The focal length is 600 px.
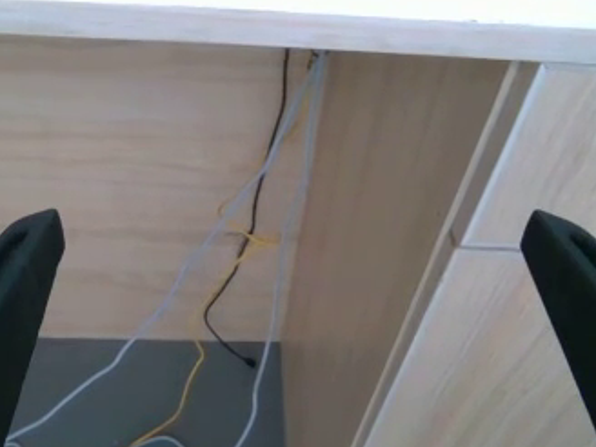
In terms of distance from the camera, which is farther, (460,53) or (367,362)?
(367,362)

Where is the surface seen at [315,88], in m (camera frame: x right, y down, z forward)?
(0.021, -0.177, 0.800)

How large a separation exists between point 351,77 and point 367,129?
0.333 ft

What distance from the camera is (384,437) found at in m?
0.57

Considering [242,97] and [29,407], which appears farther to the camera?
[29,407]

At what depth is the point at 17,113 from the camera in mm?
822

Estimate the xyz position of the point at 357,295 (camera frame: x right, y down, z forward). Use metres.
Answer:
(0.060, 0.075, 0.626)

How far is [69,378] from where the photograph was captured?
1.11 m

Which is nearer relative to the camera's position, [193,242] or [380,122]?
[380,122]

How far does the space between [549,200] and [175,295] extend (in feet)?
2.72

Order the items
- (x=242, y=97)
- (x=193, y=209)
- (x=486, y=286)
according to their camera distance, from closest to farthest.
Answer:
(x=486, y=286), (x=242, y=97), (x=193, y=209)

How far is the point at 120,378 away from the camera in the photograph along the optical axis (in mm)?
1125

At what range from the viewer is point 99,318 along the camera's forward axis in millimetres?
1157

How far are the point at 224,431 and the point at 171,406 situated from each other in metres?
0.11

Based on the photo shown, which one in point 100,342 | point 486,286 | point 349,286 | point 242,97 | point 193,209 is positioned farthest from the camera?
point 100,342

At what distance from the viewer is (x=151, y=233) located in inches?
39.32

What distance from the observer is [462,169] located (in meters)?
0.39

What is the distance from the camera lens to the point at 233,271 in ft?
3.53

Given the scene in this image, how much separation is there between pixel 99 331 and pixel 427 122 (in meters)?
0.94

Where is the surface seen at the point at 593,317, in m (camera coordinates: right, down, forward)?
(0.052, 0.017, 0.110)

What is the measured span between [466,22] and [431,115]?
0.14 m

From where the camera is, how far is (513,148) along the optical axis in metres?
0.36

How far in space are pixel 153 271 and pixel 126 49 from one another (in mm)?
430
